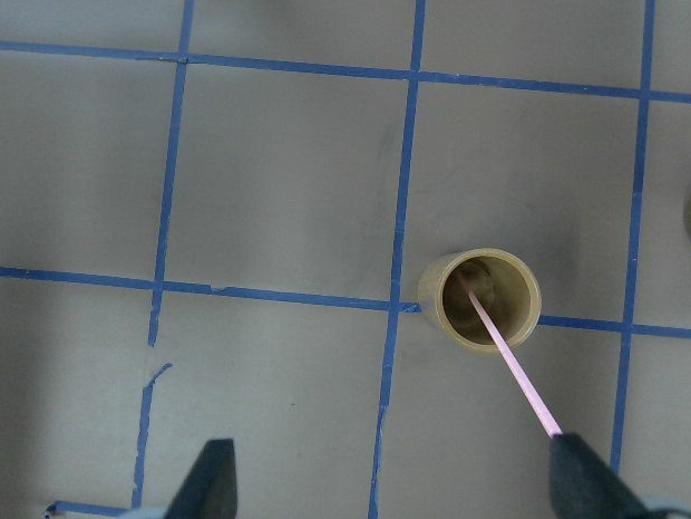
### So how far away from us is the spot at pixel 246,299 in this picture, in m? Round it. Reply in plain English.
Looking through the camera, the spot at pixel 246,299 is about 0.54 metres away.

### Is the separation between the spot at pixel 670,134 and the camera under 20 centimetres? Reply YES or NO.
NO.

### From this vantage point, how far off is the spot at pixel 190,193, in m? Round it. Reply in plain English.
The camera is separated from the spot at pixel 190,193 by 0.54 metres.

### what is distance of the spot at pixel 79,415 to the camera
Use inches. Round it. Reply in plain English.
The camera sees the spot at pixel 79,415 at a depth of 21 inches.

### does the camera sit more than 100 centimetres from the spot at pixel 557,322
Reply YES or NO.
NO.

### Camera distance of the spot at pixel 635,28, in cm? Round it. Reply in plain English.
The distance from the camera to the spot at pixel 635,28 is 52 centimetres.

